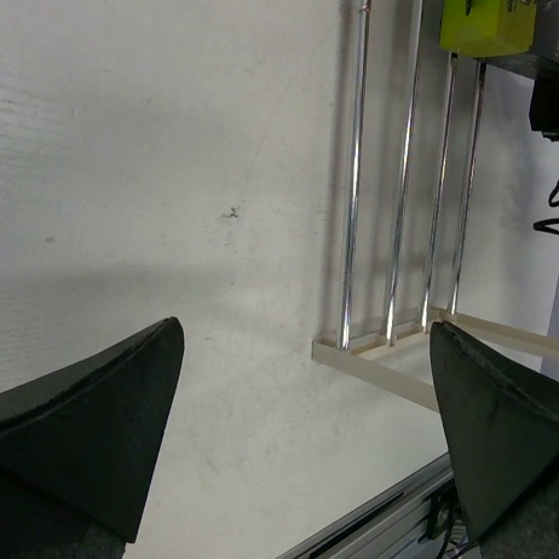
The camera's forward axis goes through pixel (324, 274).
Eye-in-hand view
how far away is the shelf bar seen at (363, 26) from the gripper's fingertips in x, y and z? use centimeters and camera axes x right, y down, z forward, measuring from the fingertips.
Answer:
[3.3, -19.3, 18.7]
